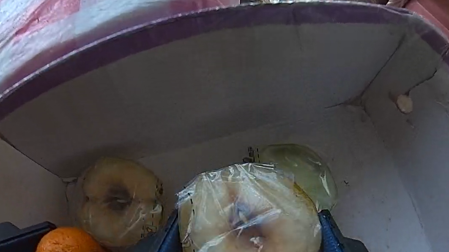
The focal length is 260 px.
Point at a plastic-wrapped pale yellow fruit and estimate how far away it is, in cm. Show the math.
Pixel: (250, 232)
Edges: (182, 245), (315, 208)
Apparent span = sqrt((315 - 182)^2 + (245 - 208)^2) = 138 px
Actual span ≈ 6.0 cm
Depth = focal length * actual span / apparent span = 260 * 6.0 / 138 = 11.3 cm
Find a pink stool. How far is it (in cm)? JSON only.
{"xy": [431, 3], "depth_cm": 63.2}
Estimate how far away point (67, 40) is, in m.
0.11
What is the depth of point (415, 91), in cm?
17.3
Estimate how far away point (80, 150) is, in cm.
15.8
